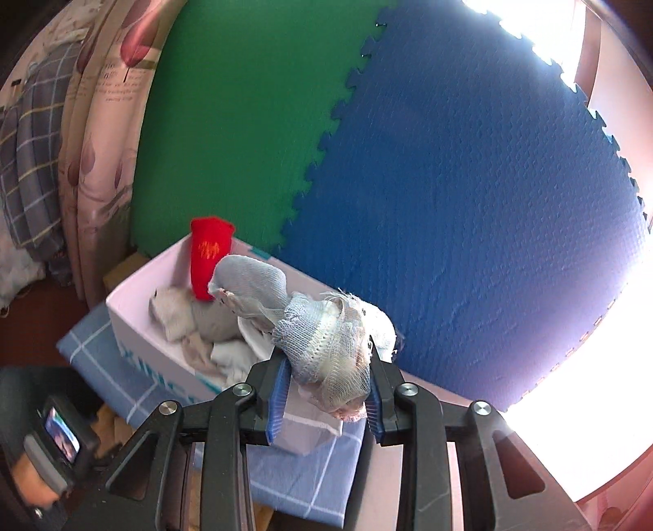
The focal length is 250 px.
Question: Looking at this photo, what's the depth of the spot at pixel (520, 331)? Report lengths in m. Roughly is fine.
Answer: Approximately 0.54 meters.

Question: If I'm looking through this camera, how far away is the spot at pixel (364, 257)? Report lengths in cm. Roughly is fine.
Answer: About 57 centimeters.

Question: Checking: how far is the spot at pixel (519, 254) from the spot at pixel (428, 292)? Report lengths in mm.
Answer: Roughly 245 millimeters.

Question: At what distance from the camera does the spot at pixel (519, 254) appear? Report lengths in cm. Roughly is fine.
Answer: It's roughly 45 centimeters from the lens.

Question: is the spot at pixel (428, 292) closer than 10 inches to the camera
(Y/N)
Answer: N

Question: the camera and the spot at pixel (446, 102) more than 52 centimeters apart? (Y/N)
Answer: N

